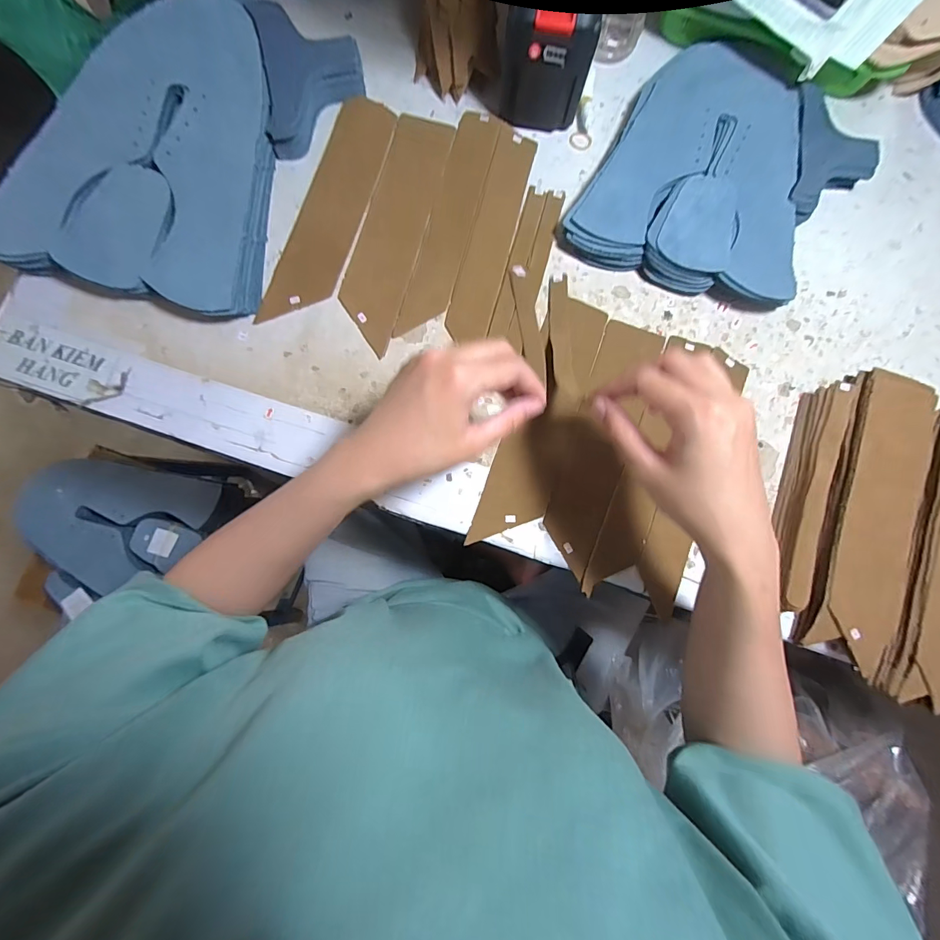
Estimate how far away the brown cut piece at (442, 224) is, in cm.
38.8
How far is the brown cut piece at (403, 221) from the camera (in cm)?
38.5
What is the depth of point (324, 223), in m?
0.382
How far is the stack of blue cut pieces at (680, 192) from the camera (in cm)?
39.0
